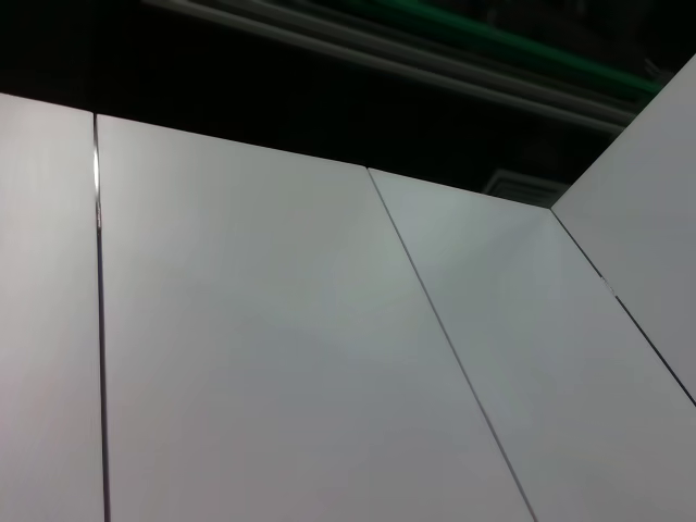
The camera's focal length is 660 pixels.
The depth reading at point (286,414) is 61 centimetres.
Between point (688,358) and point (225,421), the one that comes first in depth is point (225,421).
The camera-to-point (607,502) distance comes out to 73 centimetres.
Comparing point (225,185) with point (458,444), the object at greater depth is point (225,185).
